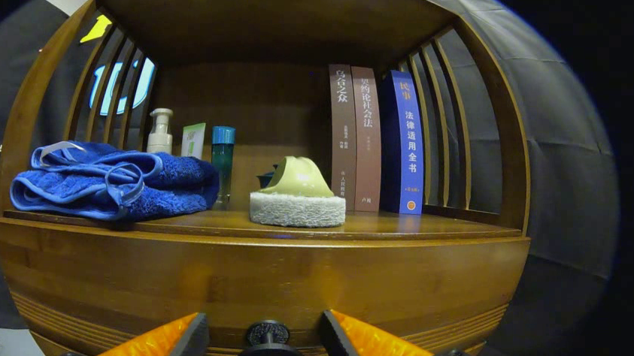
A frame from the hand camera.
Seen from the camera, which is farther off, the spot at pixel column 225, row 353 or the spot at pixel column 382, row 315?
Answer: the spot at pixel column 382, row 315
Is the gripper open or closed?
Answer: It is open.
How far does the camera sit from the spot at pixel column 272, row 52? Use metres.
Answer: approximately 0.474 m
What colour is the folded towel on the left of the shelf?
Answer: The folded towel is blue.
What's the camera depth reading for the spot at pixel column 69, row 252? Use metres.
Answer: approximately 0.090 m
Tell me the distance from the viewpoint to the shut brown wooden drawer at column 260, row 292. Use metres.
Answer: approximately 0.119 m
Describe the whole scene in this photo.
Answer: A brown wooden cabinet has an open shelf with slatted sides, holding a folded towel, a few bottles and a tube, a brush with a pale handle, and some upright books. Below the shelf is a wooden front with a dark round knob, and two orange-and-black gripper fingers reach in from the bottom edge. Dark, wrinkled fabric hangs in the background.
